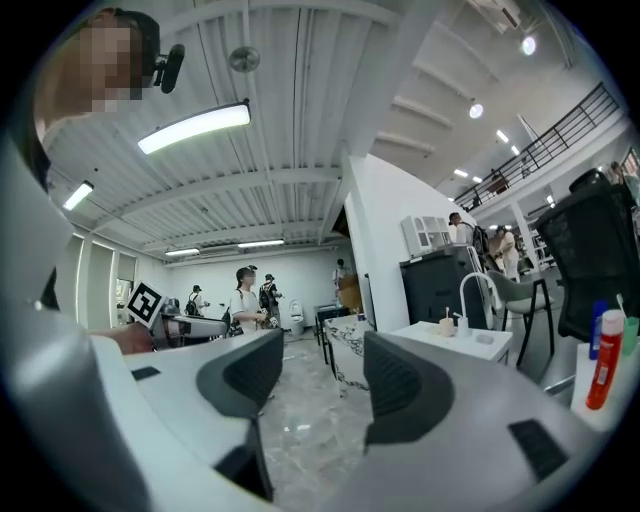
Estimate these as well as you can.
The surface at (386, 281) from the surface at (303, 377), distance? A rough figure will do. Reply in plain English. Around 175 cm.
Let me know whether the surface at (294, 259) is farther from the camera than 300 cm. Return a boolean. True
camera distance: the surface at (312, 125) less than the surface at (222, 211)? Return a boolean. True
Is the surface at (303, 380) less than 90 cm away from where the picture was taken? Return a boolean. False
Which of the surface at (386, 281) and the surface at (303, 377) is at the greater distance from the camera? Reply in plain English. The surface at (303, 377) is deeper.
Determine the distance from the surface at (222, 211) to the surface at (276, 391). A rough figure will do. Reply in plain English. approx 319 cm
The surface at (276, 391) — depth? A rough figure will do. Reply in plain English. 142 cm.
